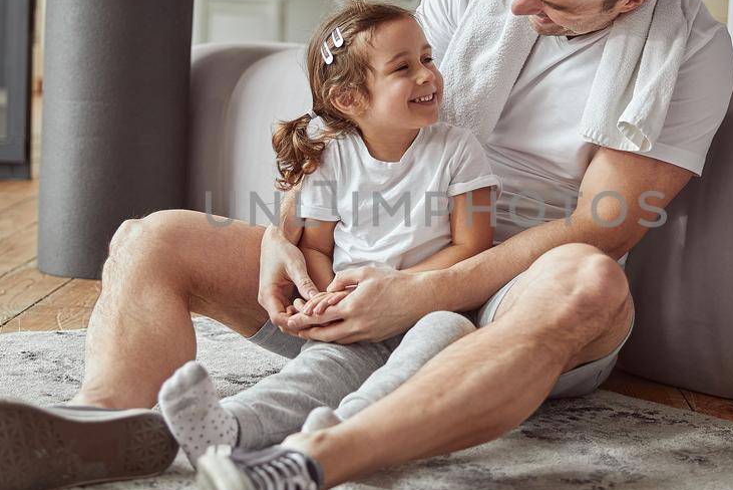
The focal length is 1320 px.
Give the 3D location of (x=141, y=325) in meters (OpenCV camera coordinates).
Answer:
(-0.25, 0.09, 1.51)

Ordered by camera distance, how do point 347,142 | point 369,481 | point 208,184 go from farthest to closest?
point 208,184
point 347,142
point 369,481

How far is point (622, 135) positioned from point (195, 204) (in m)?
1.17

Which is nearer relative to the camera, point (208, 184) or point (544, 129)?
point (544, 129)

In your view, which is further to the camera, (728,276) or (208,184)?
(208,184)

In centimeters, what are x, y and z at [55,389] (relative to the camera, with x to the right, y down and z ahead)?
(-41, 19, 176)

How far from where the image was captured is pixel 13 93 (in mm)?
3908

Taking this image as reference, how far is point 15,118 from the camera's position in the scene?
12.9 feet

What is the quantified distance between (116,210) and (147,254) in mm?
988

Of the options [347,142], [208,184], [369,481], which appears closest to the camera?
[369,481]

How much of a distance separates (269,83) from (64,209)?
0.48 m

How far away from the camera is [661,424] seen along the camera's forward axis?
1.70 m

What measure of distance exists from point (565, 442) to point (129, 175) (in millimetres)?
1204

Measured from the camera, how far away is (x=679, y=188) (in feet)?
5.56

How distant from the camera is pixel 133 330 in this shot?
1.50 m

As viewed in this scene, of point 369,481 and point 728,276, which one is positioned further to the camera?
point 728,276

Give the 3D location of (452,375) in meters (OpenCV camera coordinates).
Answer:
(0.09, 0.13, 1.33)

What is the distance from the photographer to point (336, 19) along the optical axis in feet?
5.44

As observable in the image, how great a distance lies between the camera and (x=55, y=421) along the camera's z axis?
1.28 meters

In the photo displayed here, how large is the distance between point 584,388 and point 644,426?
3.6 inches

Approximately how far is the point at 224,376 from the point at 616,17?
729 mm

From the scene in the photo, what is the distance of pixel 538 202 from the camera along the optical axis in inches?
69.0

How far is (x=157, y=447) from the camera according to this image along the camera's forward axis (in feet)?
4.46
